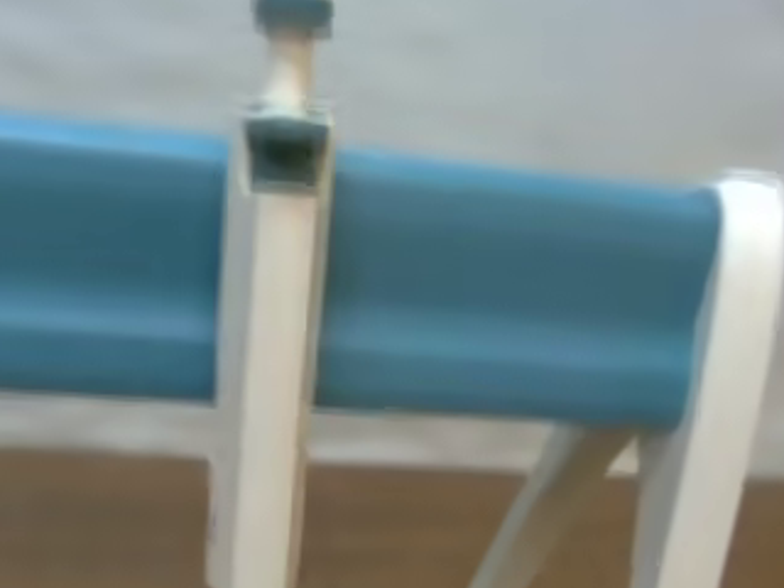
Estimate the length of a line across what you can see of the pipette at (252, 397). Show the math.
Real span ≈ 2.6 cm
Edges: (216, 395), (309, 401)
Span in the image = sqrt((309 - 216)^2 + (401 - 395)^2) = 93 px
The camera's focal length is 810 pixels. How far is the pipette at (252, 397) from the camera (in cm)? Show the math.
Distance = focal length * real span / span in the image = 810 * 2.6 / 93 = 22.6 cm
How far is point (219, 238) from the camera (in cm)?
21.8
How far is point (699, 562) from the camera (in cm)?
24.7
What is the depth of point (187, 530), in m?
0.500
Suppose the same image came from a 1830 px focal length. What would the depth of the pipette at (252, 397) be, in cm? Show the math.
Distance = focal length * real span / span in the image = 1830 * 2.6 / 93 = 51.2 cm
